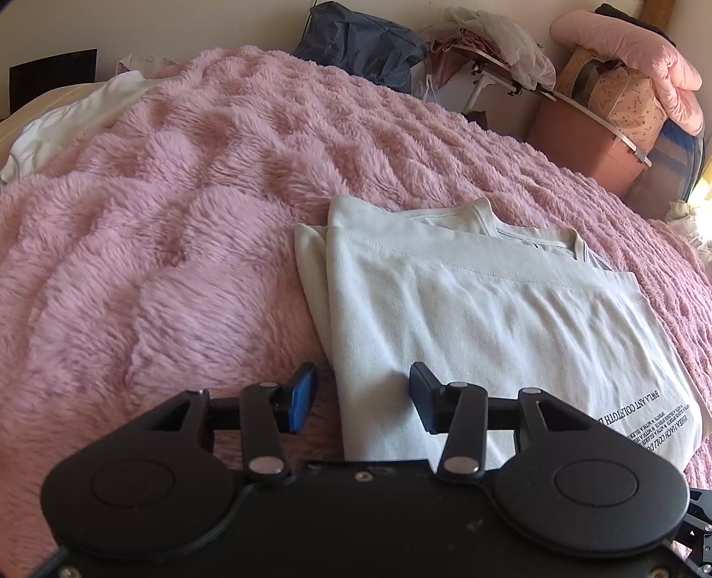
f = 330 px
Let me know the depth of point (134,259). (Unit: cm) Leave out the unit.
14.9

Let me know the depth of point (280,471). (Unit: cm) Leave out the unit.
5.7

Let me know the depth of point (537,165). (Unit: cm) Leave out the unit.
73.9

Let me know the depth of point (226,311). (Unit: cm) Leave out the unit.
15.4

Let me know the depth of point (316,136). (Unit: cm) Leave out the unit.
32.3

